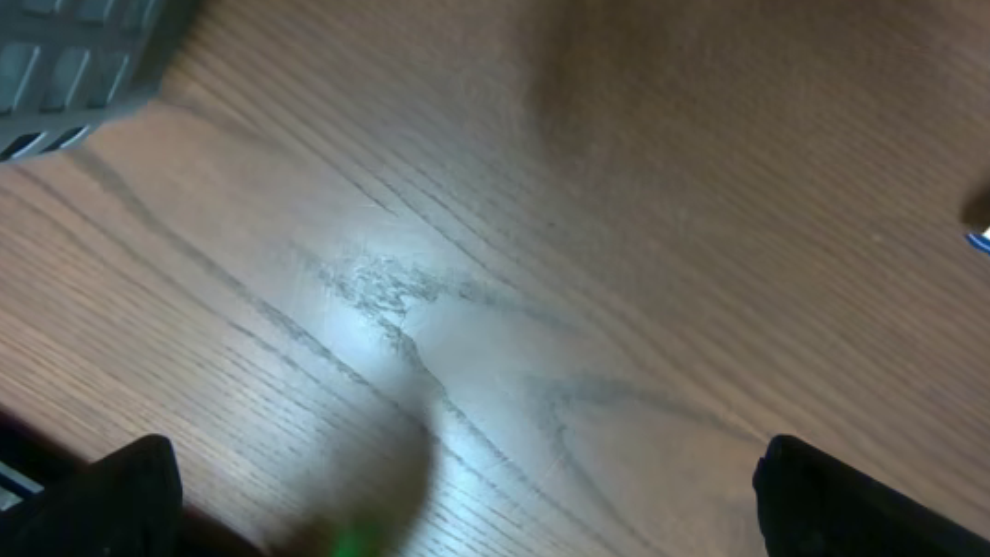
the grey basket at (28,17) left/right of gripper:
Left.
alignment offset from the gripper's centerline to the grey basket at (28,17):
11.4cm to the left / 6.1cm up.
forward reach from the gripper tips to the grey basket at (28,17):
9.9cm.
